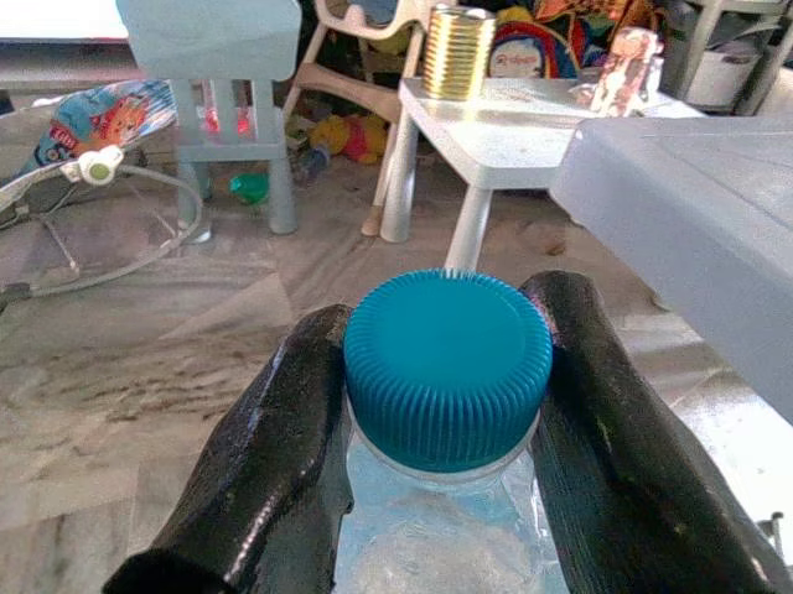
Any idea how wide the blue ribbed cap is? -> 0.028 meters or so.
So how far away from us is the blue ribbed cap in this picture? -> Its depth is about 0.071 meters.
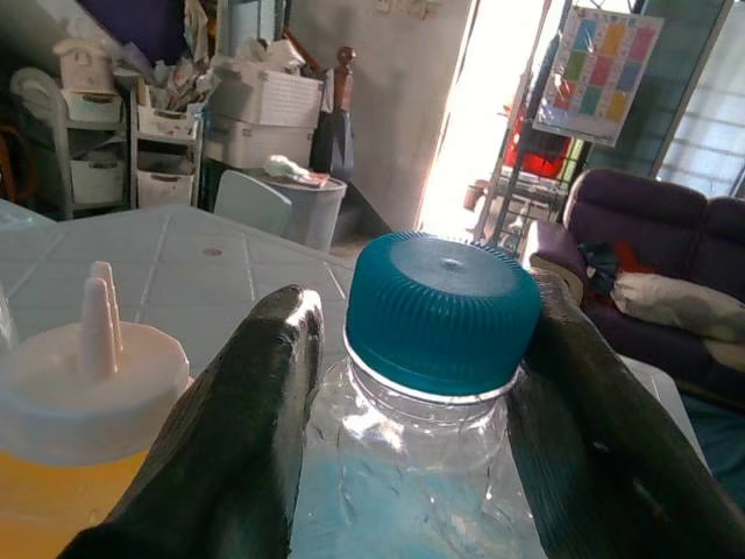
So how far away from us is the blue ribbed cap in this picture? -> Its depth is about 0.068 meters.
